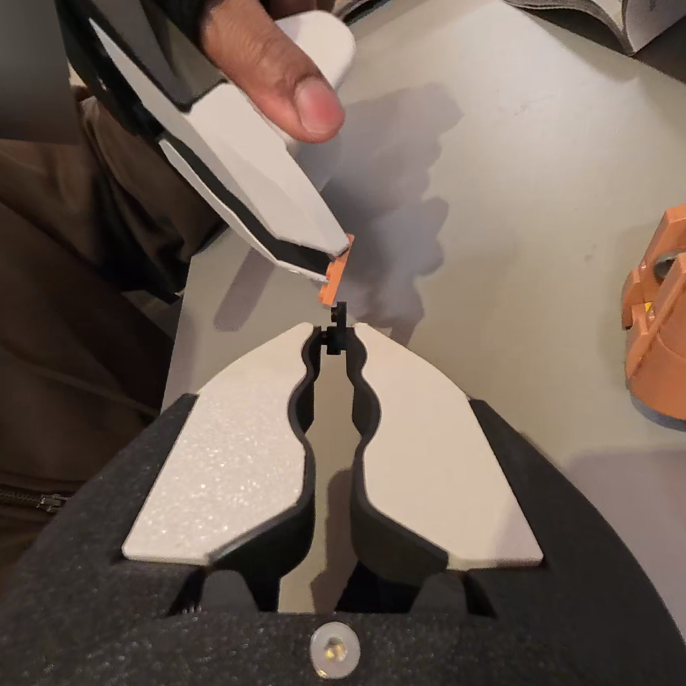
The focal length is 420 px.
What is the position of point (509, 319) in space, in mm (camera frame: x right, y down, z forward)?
(64, -8, 166)

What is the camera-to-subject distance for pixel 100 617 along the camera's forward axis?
54 mm

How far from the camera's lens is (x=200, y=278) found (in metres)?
0.357

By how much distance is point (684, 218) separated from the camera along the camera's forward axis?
11.2 centimetres

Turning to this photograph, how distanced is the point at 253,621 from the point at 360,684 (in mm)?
14

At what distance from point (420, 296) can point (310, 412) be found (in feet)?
0.351

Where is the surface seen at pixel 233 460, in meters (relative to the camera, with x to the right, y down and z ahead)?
(-0.021, 0.022, 0.078)

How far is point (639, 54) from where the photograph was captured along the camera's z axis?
185 mm

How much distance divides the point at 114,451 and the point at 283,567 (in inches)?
10.77

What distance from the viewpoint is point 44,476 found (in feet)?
0.848

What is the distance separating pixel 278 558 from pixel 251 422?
27mm

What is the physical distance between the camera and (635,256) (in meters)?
0.148

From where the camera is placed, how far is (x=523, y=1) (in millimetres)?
245

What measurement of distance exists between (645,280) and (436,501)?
0.099 meters

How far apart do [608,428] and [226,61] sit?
154mm

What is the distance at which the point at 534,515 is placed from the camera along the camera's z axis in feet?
0.232

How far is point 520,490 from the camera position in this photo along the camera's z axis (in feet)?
0.246

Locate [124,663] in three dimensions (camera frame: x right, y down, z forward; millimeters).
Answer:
(-25, 37, 47)
